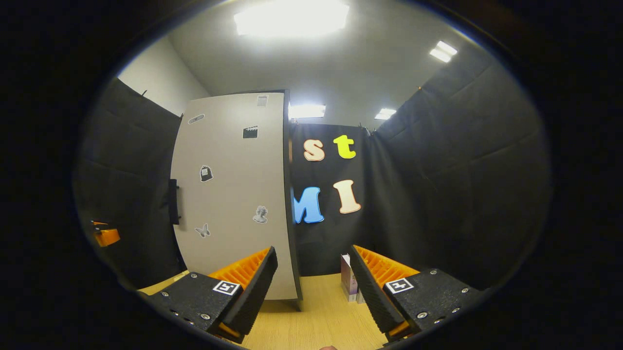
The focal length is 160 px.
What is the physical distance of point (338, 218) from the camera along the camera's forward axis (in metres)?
1.130

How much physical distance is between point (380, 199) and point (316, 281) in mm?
793

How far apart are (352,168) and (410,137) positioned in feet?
1.946

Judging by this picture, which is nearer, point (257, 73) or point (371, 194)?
point (371, 194)

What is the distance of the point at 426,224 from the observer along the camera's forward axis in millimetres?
661

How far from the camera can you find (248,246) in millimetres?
374

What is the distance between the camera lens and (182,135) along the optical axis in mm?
419

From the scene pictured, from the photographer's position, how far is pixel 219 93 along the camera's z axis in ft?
6.461

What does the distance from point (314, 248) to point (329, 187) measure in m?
0.549

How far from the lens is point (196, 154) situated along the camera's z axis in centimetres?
41.0

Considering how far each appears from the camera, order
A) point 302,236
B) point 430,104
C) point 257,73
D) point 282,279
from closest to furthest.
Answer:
point 282,279, point 430,104, point 302,236, point 257,73

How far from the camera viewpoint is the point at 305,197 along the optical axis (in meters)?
1.192

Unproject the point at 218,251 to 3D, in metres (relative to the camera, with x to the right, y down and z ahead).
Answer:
(-0.284, 0.251, 0.362)

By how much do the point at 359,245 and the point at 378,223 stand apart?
0.237 m

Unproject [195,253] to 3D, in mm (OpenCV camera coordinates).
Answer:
(-392, 286, 351)

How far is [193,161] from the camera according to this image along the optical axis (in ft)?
1.329

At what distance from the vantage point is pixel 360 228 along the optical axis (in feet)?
3.582

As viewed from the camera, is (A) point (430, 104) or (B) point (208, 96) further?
(B) point (208, 96)

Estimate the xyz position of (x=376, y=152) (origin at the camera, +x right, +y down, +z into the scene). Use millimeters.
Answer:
(577, -265, 1305)

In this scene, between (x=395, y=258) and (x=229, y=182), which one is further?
(x=395, y=258)

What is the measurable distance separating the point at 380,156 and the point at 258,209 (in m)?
1.158

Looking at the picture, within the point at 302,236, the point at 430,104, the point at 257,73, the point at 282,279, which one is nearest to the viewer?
the point at 282,279

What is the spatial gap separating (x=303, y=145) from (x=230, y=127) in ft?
3.190
